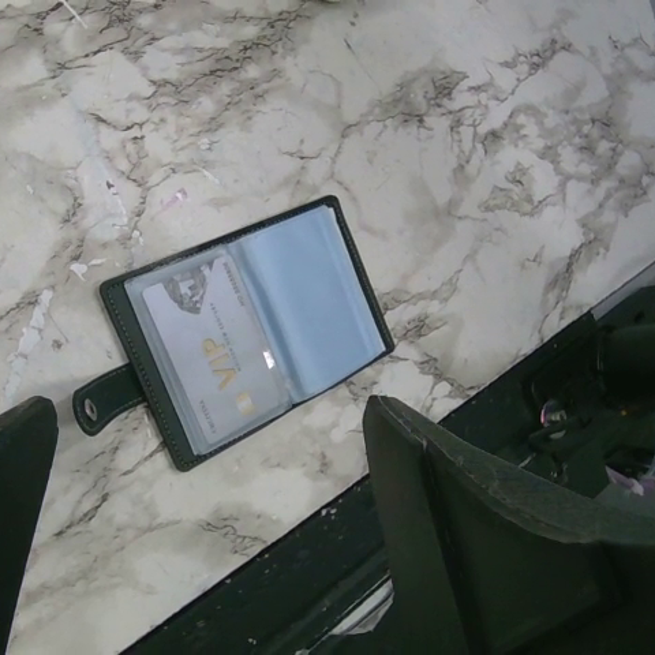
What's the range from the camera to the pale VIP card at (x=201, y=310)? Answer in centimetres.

~30.4 cm

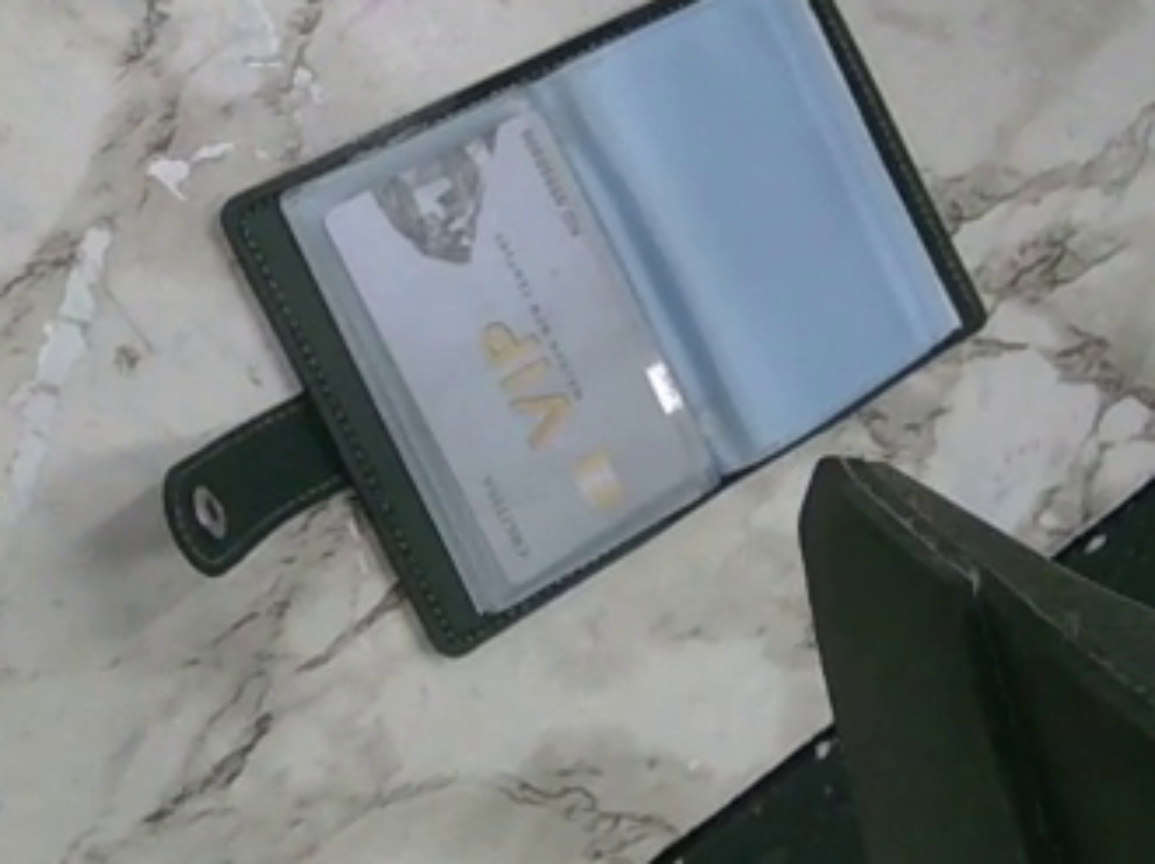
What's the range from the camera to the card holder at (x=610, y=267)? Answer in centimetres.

~32.6 cm

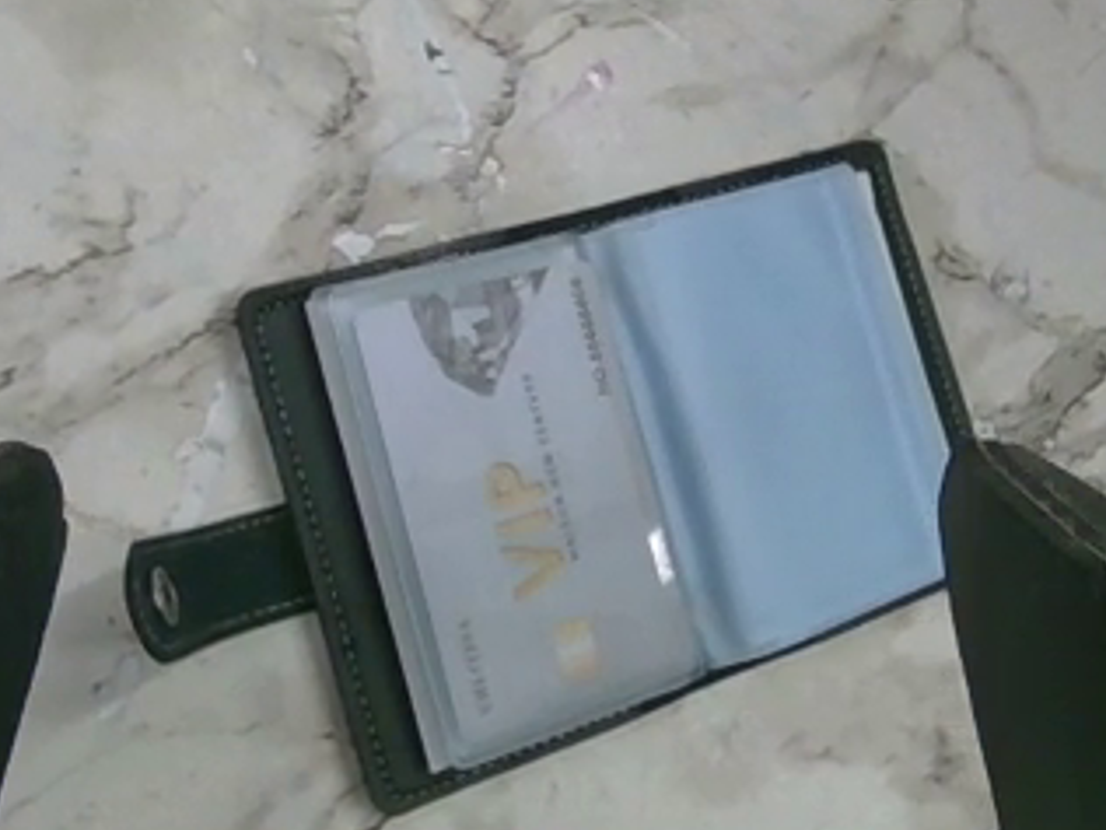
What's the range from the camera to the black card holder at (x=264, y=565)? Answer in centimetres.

~28.9 cm

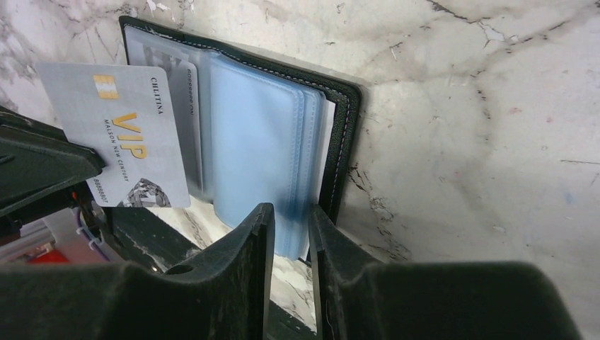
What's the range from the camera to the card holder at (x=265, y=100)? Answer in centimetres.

~13.3 cm

